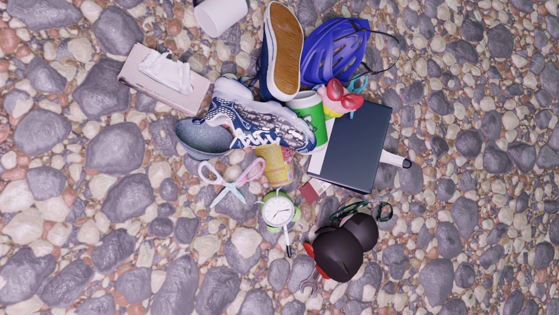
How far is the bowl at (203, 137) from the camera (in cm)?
89.6
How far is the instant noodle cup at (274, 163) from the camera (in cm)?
96.9
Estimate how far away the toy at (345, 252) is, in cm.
100.2
